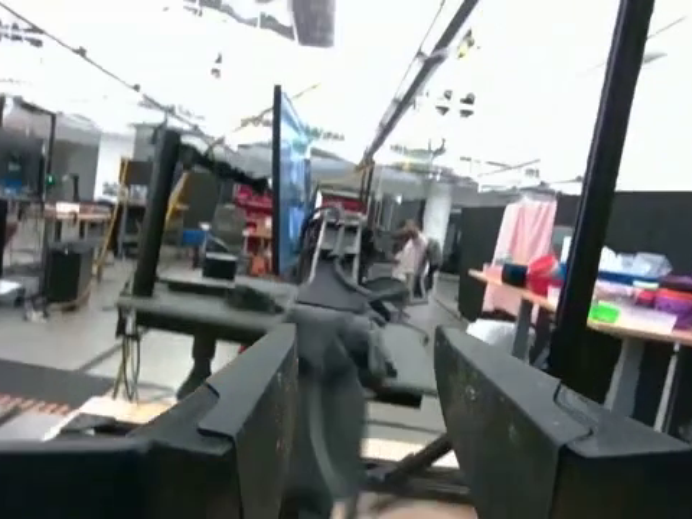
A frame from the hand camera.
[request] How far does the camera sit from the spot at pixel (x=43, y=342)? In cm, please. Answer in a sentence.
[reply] The picture puts the spot at pixel (x=43, y=342) at a depth of 323cm.
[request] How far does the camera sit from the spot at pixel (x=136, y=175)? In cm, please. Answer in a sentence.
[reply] The picture puts the spot at pixel (x=136, y=175) at a depth of 529cm.
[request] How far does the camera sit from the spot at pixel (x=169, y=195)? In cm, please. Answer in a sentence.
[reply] The picture puts the spot at pixel (x=169, y=195) at a depth of 108cm.
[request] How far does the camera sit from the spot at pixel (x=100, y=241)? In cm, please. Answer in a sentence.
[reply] The picture puts the spot at pixel (x=100, y=241) at a depth of 494cm.
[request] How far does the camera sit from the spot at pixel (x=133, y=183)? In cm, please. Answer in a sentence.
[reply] The picture puts the spot at pixel (x=133, y=183) at a depth of 531cm.
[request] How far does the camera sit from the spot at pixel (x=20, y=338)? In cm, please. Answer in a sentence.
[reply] The picture puts the spot at pixel (x=20, y=338) at a depth of 324cm.
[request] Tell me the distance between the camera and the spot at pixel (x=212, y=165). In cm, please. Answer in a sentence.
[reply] The z-distance from the camera to the spot at pixel (x=212, y=165) is 116cm.
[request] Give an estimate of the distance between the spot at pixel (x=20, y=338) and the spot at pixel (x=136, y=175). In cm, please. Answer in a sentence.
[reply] The Euclidean distance from the spot at pixel (x=20, y=338) to the spot at pixel (x=136, y=175) measures 256cm.
